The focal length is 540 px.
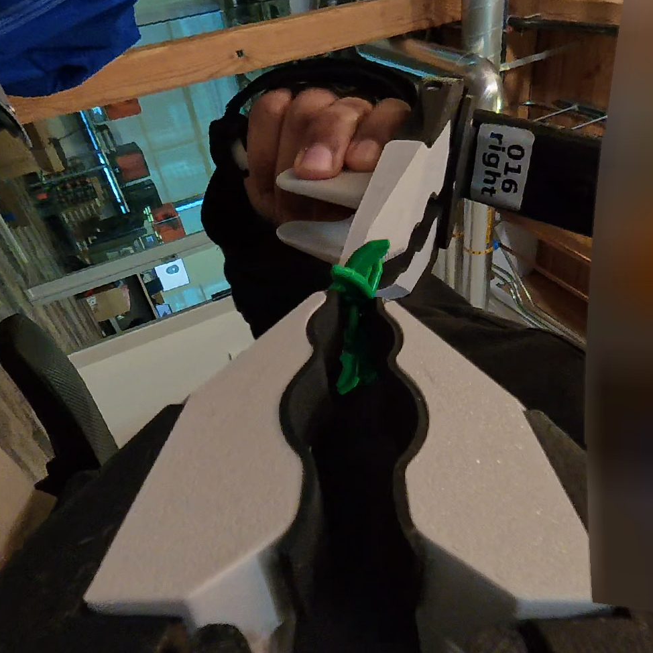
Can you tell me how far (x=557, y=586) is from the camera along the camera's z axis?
6.2cm

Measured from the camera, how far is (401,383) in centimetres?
10.1

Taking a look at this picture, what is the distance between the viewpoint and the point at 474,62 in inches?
102.88

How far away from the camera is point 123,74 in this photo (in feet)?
8.507

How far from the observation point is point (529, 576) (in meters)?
0.063

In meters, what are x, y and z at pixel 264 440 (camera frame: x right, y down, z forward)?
(-0.009, 0.019, 0.087)

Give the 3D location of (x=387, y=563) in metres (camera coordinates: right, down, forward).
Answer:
(0.031, 0.116, 0.252)

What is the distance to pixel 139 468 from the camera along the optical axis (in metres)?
0.083

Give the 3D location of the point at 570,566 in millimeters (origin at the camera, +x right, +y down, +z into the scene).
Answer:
(31, 31, 65)

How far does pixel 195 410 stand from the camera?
3.74 inches

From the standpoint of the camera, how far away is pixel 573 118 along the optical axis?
10.747 feet

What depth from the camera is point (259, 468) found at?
0.082 m
